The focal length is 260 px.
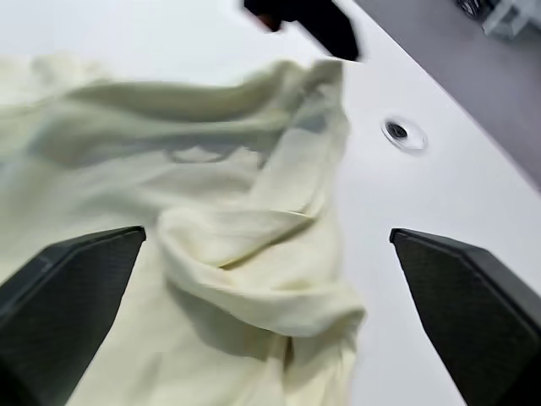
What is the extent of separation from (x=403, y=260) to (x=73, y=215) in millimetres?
197

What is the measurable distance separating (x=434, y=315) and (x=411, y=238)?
1.00 inches

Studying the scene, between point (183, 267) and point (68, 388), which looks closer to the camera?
point (68, 388)

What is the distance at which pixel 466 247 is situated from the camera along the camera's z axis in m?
0.067

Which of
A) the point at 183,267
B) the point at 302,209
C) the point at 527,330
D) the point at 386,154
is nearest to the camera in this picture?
the point at 527,330

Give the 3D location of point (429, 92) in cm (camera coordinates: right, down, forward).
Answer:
(22.7, -17.9, 36.9)

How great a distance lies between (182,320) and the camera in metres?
0.153

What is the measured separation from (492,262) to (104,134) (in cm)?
24.0

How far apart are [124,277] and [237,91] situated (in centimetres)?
19.5

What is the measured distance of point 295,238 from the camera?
184mm

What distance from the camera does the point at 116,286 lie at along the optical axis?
83mm

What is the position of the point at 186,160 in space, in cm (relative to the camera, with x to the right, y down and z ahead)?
(-6.9, -4.6, 20.8)

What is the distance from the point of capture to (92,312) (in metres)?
0.071

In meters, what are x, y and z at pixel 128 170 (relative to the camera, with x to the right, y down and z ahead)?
(-0.108, -0.035, 0.194)

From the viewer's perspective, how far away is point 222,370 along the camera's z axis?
0.475 ft

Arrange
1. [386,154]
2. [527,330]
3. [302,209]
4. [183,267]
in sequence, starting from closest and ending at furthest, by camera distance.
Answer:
[527,330] → [183,267] → [302,209] → [386,154]

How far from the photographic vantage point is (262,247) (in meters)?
0.175

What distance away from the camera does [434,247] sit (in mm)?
75

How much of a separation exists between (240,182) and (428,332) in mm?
163

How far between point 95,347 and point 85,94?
19.9 cm

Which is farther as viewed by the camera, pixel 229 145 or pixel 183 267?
pixel 229 145

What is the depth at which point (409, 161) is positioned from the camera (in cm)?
28.7

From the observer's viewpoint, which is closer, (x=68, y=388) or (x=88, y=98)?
(x=68, y=388)
